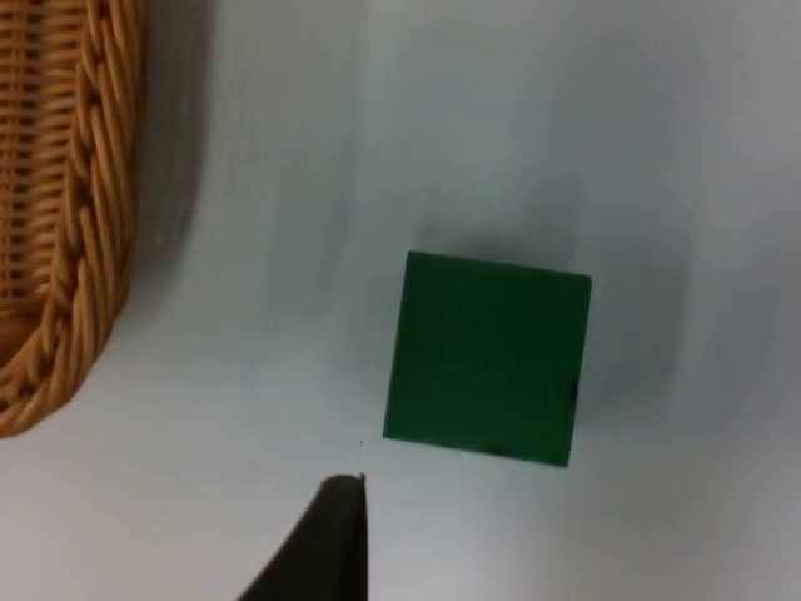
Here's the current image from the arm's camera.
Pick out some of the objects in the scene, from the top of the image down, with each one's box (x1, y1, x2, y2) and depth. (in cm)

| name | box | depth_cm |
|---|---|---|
| brown wicker basket | [0, 0, 146, 437] | 24.9 |
| green cube | [384, 252, 591, 466] | 19.8 |

